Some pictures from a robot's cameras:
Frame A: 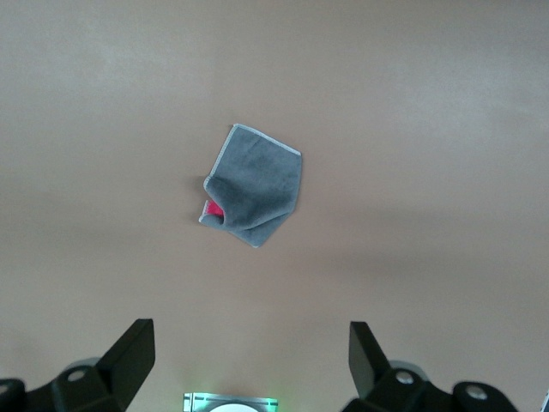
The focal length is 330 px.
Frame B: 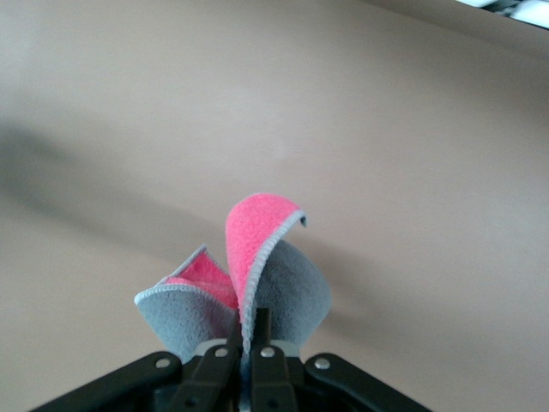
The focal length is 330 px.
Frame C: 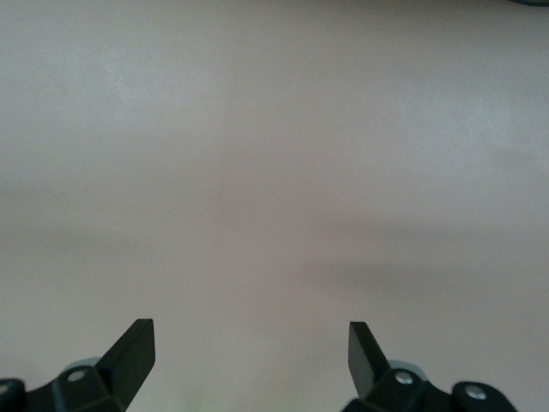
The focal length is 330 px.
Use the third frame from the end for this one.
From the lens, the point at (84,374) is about 11 cm away.
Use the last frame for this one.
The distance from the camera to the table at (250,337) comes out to 63 cm.
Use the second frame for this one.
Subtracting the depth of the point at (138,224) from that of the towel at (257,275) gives -34 cm.
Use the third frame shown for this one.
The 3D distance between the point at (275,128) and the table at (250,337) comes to 39 cm.
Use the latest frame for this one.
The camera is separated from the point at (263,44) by 53 cm.
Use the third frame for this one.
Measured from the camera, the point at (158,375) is 65 cm away.
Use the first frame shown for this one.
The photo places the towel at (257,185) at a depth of 57 cm.
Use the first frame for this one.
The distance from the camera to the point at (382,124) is 55 cm.
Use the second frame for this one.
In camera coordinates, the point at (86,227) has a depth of 54 cm.
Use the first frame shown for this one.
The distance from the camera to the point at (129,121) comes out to 54 cm.
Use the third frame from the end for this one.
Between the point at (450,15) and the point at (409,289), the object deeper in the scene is the point at (409,289).
